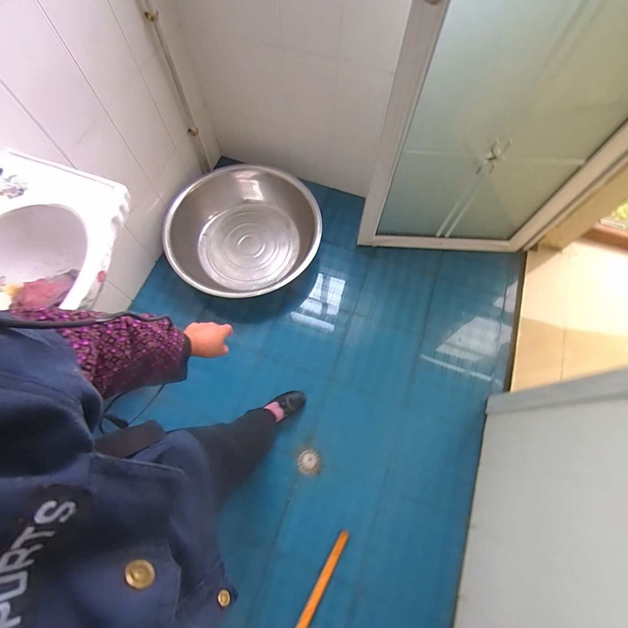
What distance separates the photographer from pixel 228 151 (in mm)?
1459

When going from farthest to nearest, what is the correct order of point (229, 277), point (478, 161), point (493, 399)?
point (229, 277), point (493, 399), point (478, 161)

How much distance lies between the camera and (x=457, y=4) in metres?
0.619

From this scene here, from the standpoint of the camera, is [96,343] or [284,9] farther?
[284,9]

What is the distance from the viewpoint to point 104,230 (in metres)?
0.661

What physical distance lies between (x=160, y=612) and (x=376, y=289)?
128.8 cm

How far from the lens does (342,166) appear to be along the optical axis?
60.20 inches

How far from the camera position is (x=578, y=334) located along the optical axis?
205.0 centimetres

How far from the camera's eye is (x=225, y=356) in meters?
1.273

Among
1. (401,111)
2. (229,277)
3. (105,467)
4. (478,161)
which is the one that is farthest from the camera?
(229,277)

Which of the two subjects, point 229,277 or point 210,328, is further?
point 229,277

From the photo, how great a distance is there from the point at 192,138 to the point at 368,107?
0.694 meters

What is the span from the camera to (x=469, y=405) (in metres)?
1.207

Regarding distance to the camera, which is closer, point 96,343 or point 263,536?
point 96,343

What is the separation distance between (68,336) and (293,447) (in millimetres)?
1000

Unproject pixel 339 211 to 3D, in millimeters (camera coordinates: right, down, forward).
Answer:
(114, -462, 1441)

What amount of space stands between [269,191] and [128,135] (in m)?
0.538

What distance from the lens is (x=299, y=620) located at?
3.218 ft

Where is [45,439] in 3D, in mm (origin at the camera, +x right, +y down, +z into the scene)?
(-133, 62, 158)

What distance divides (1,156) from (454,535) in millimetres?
1606

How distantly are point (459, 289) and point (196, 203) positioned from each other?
1182 mm

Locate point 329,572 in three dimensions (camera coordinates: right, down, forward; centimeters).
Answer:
(5.1, 82.8, 102.8)

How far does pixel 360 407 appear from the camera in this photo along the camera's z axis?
1.211 m
